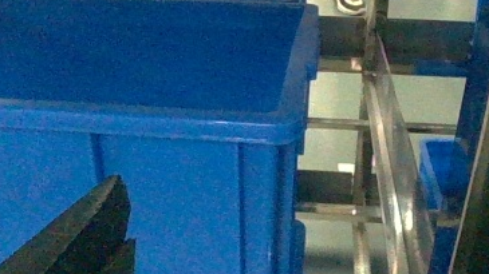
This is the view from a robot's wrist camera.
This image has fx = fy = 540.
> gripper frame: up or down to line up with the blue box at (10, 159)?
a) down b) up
a)
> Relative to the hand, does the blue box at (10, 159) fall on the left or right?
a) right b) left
b)
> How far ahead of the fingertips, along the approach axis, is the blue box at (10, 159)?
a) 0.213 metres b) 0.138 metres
a)
